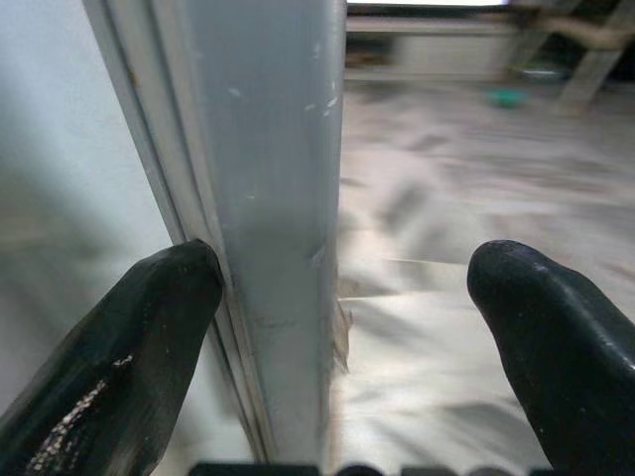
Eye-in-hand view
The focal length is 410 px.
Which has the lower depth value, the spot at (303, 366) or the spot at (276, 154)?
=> the spot at (276, 154)
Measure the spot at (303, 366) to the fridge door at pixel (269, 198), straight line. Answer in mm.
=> 75 millimeters
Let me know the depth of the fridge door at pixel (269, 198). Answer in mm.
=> 86 millimeters
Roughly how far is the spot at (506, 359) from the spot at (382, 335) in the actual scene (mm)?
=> 902 millimeters
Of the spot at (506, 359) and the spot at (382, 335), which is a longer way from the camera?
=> the spot at (382, 335)
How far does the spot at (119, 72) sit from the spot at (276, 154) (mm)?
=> 34 millimeters
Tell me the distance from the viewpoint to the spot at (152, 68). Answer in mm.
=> 73 millimeters
